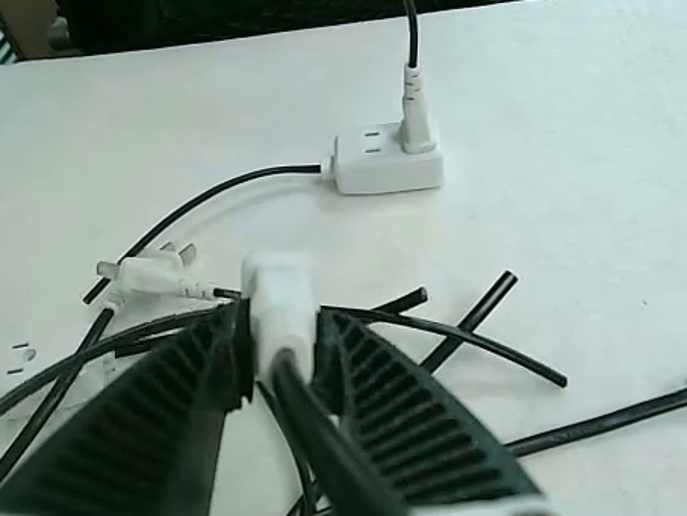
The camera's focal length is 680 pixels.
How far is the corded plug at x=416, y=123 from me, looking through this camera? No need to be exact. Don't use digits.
twenty-eight centimetres
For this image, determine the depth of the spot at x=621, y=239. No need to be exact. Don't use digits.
twenty-seven centimetres
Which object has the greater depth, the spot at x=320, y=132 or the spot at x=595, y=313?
the spot at x=320, y=132
